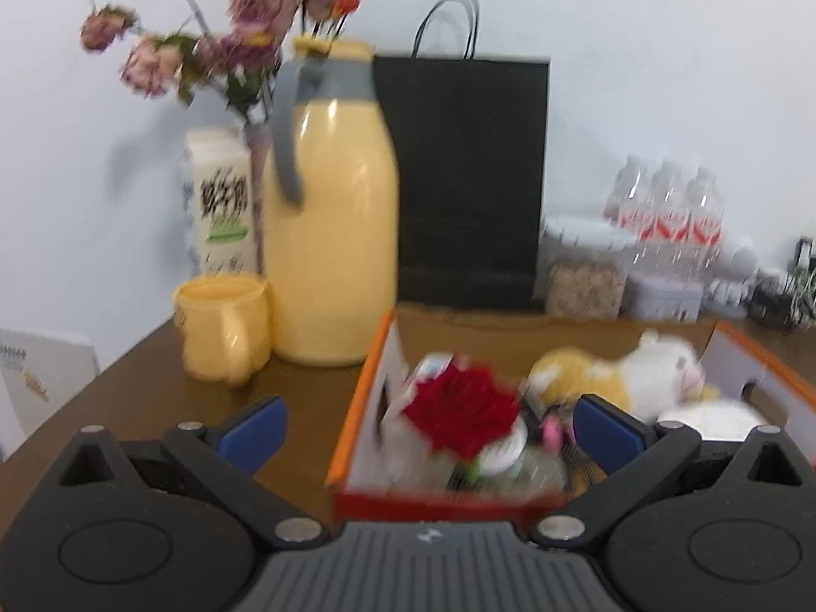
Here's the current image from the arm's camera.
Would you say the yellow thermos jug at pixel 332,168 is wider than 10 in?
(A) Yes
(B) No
(B)
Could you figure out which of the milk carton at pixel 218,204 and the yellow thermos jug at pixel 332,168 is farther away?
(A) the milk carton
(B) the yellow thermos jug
(A)
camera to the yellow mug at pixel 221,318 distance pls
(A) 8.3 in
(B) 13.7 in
(B)
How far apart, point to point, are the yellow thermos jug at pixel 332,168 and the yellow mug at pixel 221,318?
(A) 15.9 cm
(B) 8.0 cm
(A)
